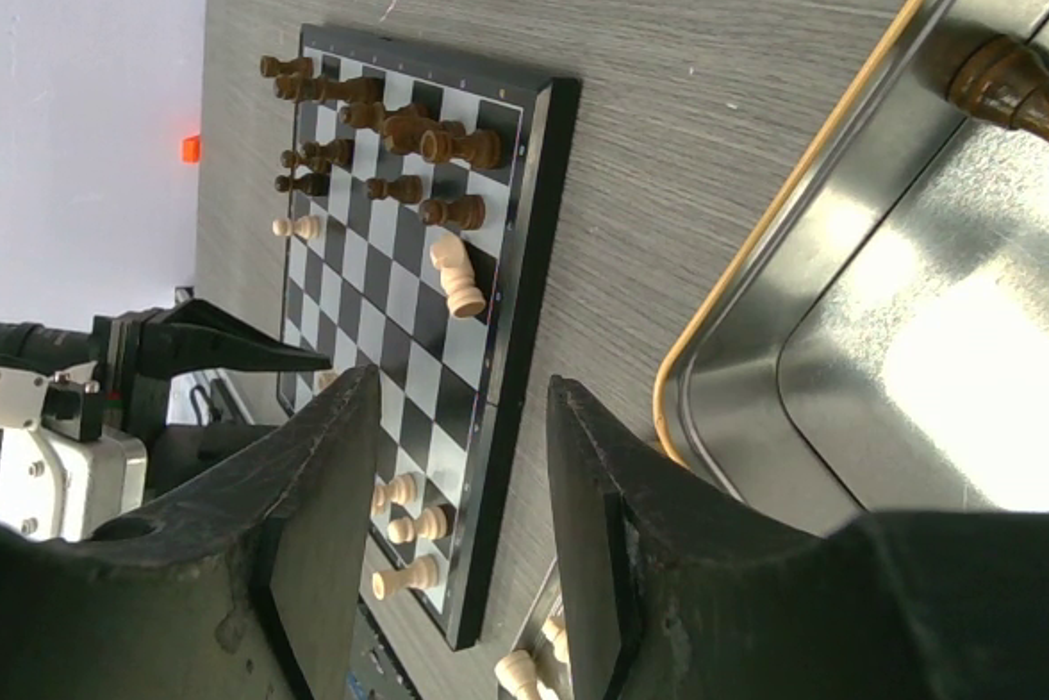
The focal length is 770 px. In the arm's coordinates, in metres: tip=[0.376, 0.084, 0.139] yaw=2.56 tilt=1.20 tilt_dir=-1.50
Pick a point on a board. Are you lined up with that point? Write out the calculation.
Board: at (361, 304)
Going straight down, the gripper lands at: (830, 353)
Gap right in the picture ≈ -0.293 m
Gap up in the picture ≈ 0.001 m
Picture right, in the arm's axes = (cos(yaw), sin(yaw)) = (cos(2.56), sin(2.56)) = (-0.836, 0.549)
Picture up, in the arm's axes = (-sin(yaw), cos(yaw)) = (-0.549, -0.836)
Move = gap right · picture right + gap up · picture up = -0.293 · (-0.836, 0.549) + 0.001 · (-0.549, -0.836) = (0.244, -0.162) m
Target = tip + move = (0.376, 0.084) + (0.244, -0.162) = (0.620, -0.078) m
Length of the move = √(0.244² + (-0.162)²) = 0.293 m
Lined up (within 0.02 m)? 0.293 ≥ 0.02, so no
